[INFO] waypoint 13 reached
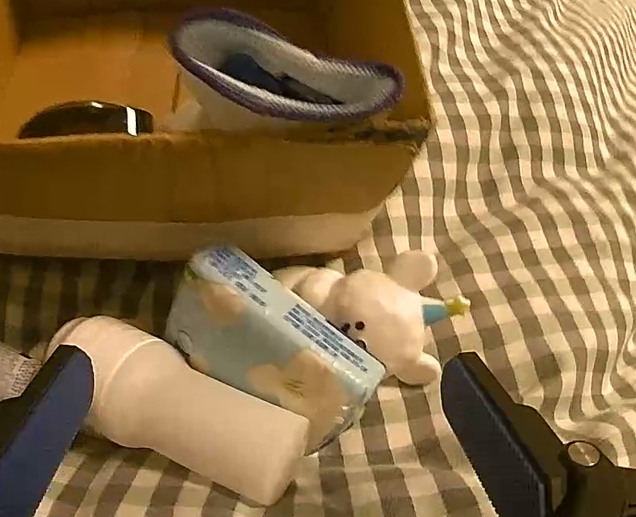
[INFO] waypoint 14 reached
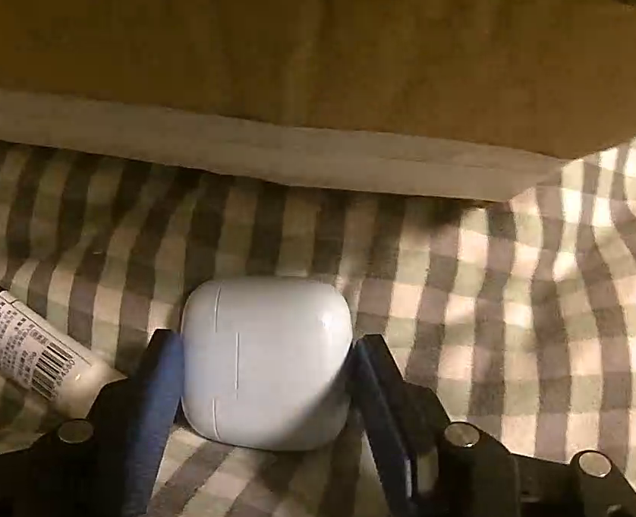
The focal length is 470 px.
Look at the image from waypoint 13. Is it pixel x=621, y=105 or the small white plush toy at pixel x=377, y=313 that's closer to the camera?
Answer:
the small white plush toy at pixel x=377, y=313
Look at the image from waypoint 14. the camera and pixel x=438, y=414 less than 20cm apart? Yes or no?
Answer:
yes
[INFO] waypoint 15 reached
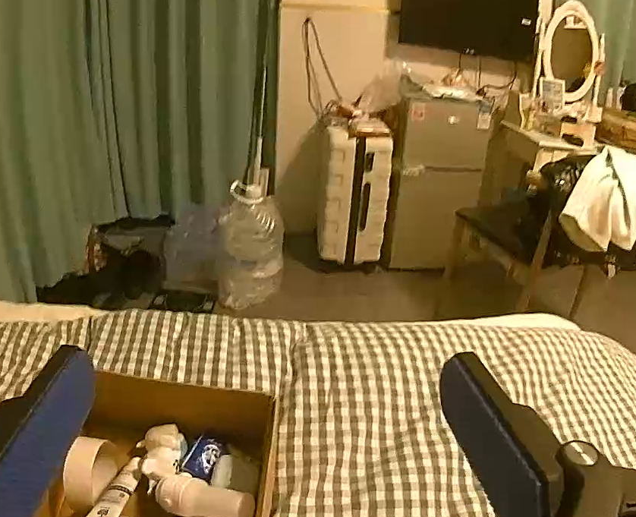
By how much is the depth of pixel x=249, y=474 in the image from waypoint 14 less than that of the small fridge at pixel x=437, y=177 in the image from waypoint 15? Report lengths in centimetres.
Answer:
189.5cm
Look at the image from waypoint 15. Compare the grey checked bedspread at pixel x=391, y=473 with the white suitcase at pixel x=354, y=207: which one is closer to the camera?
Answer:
the grey checked bedspread
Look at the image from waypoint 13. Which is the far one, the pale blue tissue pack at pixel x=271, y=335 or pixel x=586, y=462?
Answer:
the pale blue tissue pack at pixel x=271, y=335
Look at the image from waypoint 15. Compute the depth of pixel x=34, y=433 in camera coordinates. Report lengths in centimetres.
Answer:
8.2cm
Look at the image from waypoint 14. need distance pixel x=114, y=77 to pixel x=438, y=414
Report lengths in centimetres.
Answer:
8.8cm
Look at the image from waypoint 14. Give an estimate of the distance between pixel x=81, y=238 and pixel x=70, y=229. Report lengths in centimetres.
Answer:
0.5cm
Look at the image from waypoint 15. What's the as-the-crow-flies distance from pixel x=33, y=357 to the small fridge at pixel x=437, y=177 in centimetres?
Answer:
178.2cm
